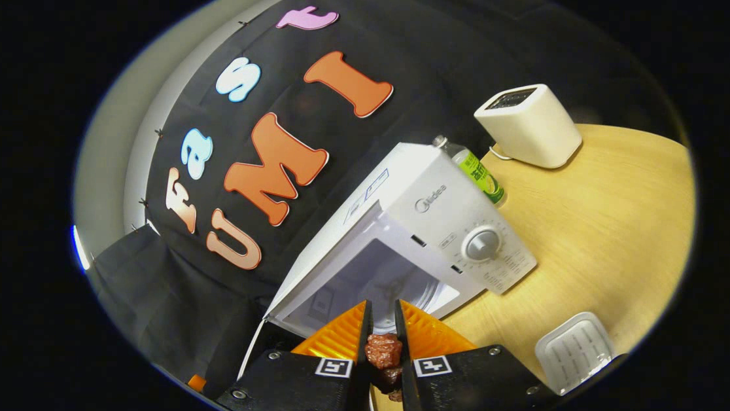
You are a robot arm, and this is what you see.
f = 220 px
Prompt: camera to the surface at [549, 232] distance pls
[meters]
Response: 0.227

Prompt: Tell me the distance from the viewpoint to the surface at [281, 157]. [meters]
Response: 0.642

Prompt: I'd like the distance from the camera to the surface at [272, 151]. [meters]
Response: 0.634

